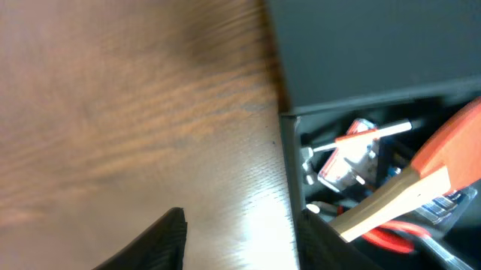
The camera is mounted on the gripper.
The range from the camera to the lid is 154mm.
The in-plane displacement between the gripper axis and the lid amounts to 83mm to the right and 52mm up.
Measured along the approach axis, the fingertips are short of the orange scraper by 83mm.
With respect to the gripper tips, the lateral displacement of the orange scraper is 154mm to the right.
